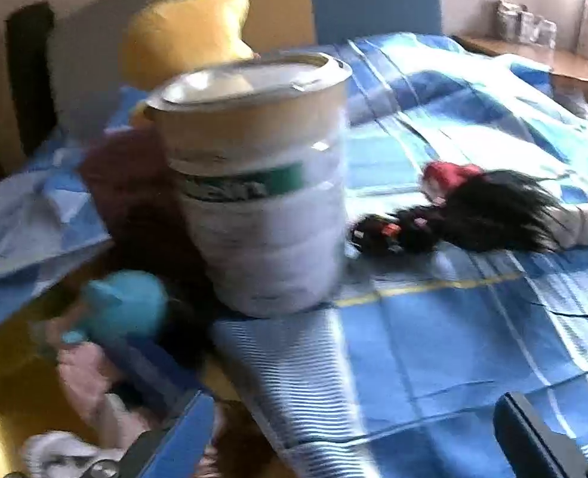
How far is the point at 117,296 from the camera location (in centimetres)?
21.1

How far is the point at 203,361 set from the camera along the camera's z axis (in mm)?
244

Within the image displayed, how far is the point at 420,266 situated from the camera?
0.292m

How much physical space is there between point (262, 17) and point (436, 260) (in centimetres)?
81.3

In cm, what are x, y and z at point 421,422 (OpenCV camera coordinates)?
(7.3, 10.7, 18.6)

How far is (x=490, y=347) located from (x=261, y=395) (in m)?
0.160

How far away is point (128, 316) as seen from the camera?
213 millimetres

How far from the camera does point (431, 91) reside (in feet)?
1.833

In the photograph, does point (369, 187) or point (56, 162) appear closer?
point (369, 187)

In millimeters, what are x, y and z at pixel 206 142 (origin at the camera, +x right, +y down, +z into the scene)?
(-47, -52, 187)

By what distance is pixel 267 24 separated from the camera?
32.46 inches

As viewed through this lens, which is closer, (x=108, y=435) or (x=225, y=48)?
(x=108, y=435)

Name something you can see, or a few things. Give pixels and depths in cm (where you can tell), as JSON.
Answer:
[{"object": "blue checked bedcover", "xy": [476, 338], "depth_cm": 22.9}, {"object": "white sock", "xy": [51, 452]}, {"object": "teal sock", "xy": [125, 305], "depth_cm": 21.2}, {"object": "tall white tin", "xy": [261, 193], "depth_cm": 20.5}]

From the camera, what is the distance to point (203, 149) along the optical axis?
19.0 cm

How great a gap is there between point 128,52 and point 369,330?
0.944ft

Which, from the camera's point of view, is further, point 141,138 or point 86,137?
point 86,137

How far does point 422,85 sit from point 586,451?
58.4cm

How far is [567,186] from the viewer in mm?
362
